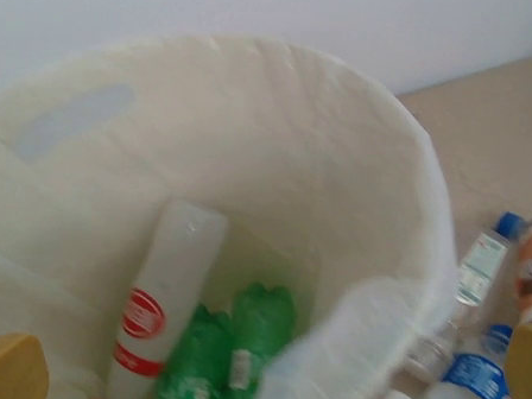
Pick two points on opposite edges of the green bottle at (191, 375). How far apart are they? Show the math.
True size ≈ 5.3 cm
Endpoints: (165, 369), (225, 384)
Size in the image = sqrt((225 - 165)^2 + (384 - 369)^2) = 62 px
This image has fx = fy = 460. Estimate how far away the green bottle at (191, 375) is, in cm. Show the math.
Depth = focal length * true size / size in the image = 460 * 5.3 / 62 = 39.3 cm
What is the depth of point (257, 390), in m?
0.379
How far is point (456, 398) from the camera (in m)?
0.367
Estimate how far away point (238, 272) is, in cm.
44.9
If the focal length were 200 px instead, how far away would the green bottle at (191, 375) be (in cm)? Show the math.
Depth = focal length * true size / size in the image = 200 * 5.3 / 62 = 17.1 cm
